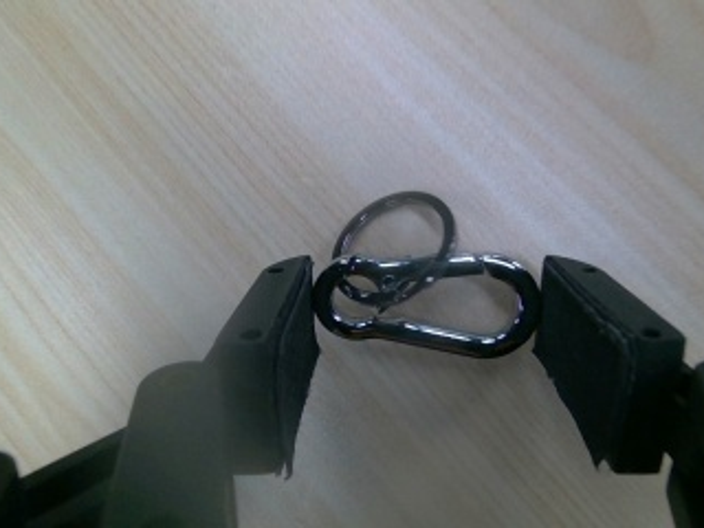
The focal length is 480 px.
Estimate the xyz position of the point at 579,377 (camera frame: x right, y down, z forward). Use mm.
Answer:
(39, 19, 79)

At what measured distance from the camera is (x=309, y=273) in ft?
0.317

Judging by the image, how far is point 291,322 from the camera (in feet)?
0.263

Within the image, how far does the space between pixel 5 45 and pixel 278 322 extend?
0.388 feet

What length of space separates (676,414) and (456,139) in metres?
0.076

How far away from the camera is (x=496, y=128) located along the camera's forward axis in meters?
0.115

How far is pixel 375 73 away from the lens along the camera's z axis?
0.390 feet

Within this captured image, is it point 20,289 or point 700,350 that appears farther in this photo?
point 20,289

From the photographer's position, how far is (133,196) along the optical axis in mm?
128

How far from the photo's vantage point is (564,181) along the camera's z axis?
113mm

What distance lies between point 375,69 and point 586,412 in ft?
0.298

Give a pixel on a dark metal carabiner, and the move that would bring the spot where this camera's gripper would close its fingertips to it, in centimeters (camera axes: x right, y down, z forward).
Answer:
(425, 306), offset (0.2, 0.4, 0.6)

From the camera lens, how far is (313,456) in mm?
123

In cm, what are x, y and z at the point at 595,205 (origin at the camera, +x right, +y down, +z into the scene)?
(5.9, -1.4, 11.2)

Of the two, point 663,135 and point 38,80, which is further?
point 38,80

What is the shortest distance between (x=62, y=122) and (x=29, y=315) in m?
0.052

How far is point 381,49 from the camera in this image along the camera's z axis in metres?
0.119

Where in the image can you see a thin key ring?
(392,225)
